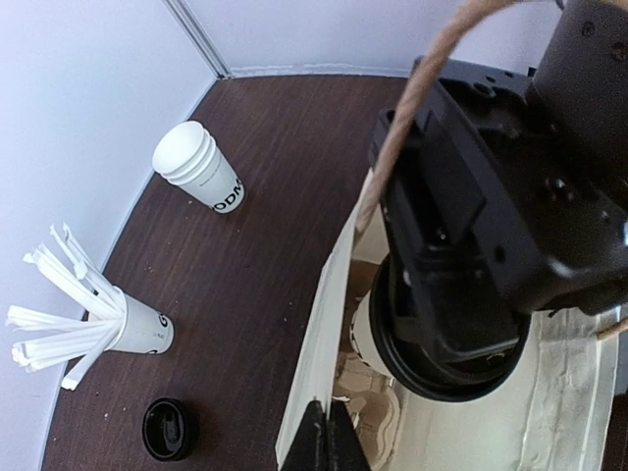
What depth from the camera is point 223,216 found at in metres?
0.514

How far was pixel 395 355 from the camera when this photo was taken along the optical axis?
0.452 ft

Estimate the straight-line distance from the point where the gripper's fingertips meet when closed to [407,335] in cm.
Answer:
4.9

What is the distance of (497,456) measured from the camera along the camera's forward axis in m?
0.268

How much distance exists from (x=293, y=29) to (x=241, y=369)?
620mm

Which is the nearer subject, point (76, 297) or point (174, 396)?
point (76, 297)

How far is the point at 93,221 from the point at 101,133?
0.581 feet

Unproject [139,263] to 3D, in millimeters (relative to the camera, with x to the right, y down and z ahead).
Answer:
(-333, 32, 539)

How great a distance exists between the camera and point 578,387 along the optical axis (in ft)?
0.867

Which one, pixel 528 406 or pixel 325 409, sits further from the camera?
pixel 528 406

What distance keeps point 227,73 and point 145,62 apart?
226 millimetres

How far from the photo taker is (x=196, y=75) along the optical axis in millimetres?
693

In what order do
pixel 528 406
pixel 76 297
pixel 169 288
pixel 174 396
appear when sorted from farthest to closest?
1. pixel 169 288
2. pixel 174 396
3. pixel 76 297
4. pixel 528 406

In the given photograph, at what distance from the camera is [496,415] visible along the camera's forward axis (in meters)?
0.287

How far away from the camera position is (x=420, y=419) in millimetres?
301

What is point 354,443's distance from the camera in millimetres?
69

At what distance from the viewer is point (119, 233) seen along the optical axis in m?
0.602

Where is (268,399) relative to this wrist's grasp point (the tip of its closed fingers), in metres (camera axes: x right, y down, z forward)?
(-0.068, 0.137, 0.281)

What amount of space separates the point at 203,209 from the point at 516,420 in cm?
54.5

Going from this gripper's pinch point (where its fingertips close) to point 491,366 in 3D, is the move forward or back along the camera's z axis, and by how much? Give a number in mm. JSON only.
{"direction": "forward", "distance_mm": 35}

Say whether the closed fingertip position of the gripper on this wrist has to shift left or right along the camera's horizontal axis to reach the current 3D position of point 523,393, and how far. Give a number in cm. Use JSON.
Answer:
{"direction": "right", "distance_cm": 21.4}

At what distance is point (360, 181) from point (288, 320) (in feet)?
0.706

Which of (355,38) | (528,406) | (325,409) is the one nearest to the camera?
(325,409)

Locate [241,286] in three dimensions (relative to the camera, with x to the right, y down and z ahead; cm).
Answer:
(-11.3, 5.6, 45.1)

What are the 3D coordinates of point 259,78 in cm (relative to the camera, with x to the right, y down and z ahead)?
(-13.8, -36.4, 65.0)

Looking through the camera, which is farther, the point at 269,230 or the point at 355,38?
the point at 355,38

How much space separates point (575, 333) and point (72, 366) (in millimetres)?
832
